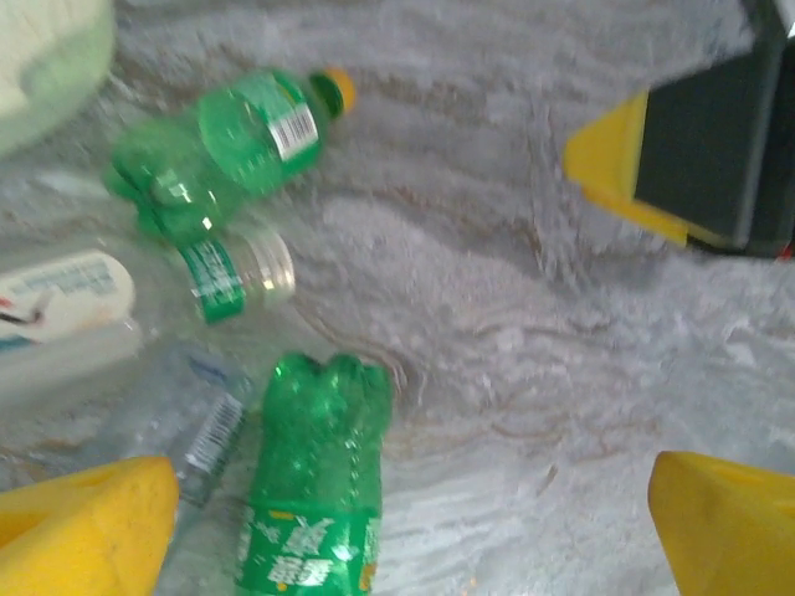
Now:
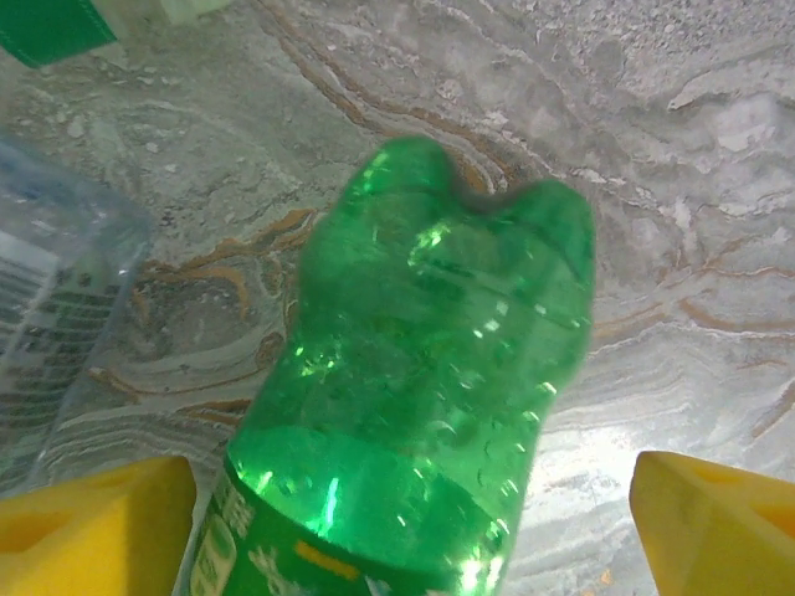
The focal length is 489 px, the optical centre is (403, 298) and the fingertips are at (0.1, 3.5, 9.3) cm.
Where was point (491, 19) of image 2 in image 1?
[390, 296]
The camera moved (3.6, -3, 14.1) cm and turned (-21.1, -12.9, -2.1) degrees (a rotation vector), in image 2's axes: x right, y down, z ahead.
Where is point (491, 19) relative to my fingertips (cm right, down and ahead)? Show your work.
Match in image 1: (390, 296)
Lens distortion: small
With the camera's turn undone = (390, 296) rotated by (21.1, 12.9, 2.1) degrees = (510, 106)
Parallax in y = 106 − 19 = 87 px
Pixels from centre = 106 − 298 = -192 px
Depth = (focal length × move down − pixels from centre × move ahead) ÷ parallax = (489 × (-3) − (-192) × 14.1) ÷ 87 = (-1467 − (-2707.2)) ÷ 87 = 1240.2 ÷ 87 = 14.3 cm
Right of the camera = (x − centre x) × depth ÷ focal length = (491 − 403) × 14.3 ÷ 489 = 2.6 cm
Down from the camera = (y − centre y) × depth ÷ focal length = (19 − 298) × 14.3 ÷ 489 = -8.2 cm
From the fingertips = (right, down, depth) − fingertips = (2.6, -8.2, 14.3) − (0.1, 3.5, 9.3) = (2.5, -11.7, 5.0) cm
Between the fingers? no
